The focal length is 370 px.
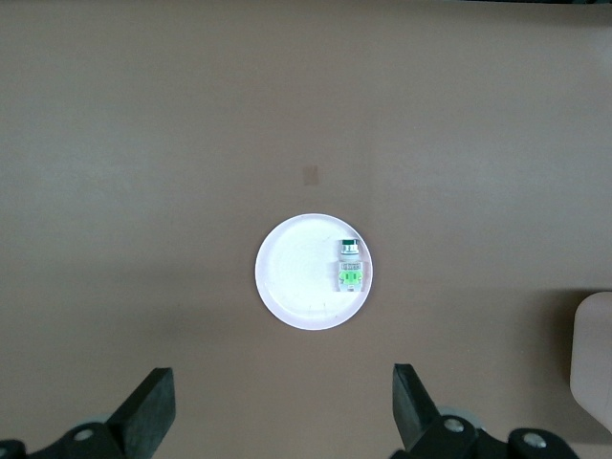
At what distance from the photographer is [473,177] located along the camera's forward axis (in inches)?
23.39

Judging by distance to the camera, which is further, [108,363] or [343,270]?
[108,363]

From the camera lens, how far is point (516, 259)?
600mm

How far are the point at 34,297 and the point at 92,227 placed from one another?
0.15 meters

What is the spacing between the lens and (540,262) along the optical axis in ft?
1.97

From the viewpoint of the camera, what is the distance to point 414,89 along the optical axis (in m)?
0.59

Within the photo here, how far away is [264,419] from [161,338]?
0.713ft

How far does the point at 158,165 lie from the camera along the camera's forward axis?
1.951 feet

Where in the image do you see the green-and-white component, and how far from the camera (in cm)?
[349,268], 57.2 cm

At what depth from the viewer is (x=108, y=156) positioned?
0.59 m

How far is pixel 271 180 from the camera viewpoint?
0.59 meters

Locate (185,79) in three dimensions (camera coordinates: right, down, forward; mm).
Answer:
(-198, -245, 588)

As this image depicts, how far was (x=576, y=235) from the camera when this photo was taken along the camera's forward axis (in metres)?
0.60

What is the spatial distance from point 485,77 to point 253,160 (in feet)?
1.28

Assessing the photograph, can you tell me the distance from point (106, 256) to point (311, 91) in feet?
1.40

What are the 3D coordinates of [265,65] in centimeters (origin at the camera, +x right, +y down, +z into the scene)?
(-6.9, -26.7, 58.6)
